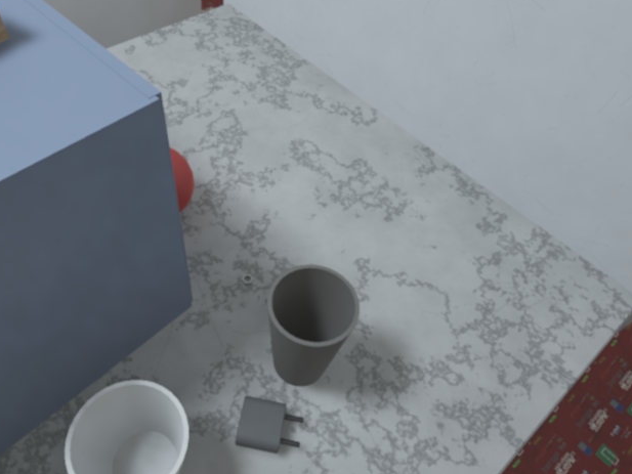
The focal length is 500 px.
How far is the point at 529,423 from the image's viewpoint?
0.43 meters

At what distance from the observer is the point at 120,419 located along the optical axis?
0.35m

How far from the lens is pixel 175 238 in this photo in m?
0.36

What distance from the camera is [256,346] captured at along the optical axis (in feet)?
1.44

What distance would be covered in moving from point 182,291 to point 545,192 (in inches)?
15.13

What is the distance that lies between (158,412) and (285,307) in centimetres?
12.3

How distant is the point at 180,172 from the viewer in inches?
18.48

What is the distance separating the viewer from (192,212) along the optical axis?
0.52m

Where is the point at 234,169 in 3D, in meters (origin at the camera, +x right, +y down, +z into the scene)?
(-0.094, -0.078, 0.562)

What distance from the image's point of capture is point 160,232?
34.3cm

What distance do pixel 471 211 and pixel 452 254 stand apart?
2.71 inches

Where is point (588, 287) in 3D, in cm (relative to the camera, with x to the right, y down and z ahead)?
(27.3, 5.1, 52.4)

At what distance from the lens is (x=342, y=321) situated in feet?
1.26

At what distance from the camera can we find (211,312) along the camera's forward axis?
1.480 feet

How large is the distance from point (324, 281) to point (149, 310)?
147 millimetres

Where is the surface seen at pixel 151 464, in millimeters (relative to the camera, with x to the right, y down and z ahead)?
(-125, 172, 365)

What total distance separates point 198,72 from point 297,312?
1.331 ft
